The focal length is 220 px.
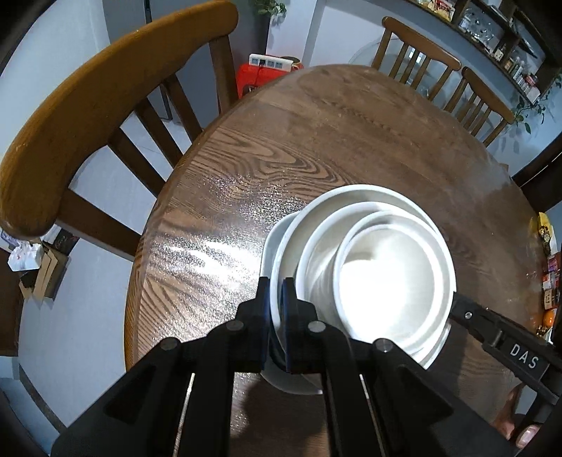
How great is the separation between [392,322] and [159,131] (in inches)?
13.90

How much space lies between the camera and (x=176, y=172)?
20.8 centimetres

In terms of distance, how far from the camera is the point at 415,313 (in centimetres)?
11.5

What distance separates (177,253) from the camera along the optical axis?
17.5 centimetres

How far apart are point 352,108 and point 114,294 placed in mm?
1147

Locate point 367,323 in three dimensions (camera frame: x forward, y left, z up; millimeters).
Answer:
(123, -56, -61)

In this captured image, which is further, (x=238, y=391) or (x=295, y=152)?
(x=295, y=152)

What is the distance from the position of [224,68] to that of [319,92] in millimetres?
180

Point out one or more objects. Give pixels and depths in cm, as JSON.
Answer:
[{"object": "table", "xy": [246, 168], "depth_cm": 21.7}, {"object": "wide white plate", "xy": [355, 197], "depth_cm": 13.5}]

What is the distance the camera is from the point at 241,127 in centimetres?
24.0

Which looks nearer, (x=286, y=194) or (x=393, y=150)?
(x=286, y=194)

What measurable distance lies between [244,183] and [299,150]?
78mm

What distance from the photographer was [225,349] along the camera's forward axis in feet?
0.209

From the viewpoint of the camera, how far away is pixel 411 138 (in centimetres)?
29.0

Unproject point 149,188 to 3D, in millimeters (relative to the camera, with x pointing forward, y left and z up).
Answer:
(265, 191, 60)

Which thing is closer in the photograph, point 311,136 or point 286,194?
point 286,194

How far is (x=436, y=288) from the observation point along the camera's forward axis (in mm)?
120

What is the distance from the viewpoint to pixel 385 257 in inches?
5.29
